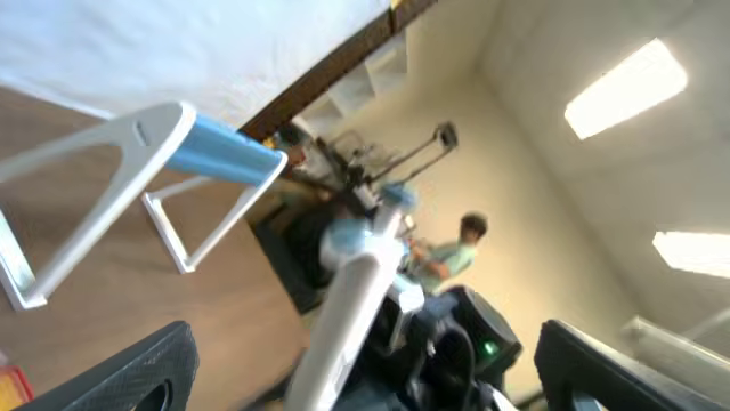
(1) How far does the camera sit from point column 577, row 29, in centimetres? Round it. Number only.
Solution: 226
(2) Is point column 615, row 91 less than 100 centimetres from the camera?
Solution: No.
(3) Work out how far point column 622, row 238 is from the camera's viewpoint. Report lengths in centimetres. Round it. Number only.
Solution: 298
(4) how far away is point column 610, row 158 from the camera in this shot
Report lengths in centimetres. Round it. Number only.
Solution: 261
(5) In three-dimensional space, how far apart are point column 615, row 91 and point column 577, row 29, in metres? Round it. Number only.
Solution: 0.70
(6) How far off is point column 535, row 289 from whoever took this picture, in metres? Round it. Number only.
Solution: 3.34
